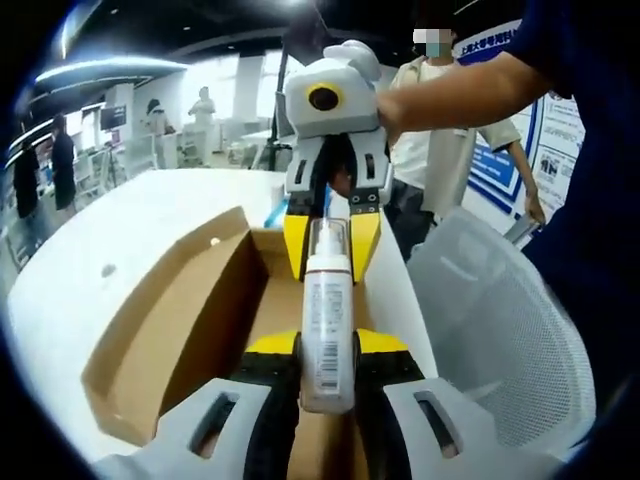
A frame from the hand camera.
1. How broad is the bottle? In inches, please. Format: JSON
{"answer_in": 1.0}
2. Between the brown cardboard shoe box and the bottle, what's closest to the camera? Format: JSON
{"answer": "bottle"}
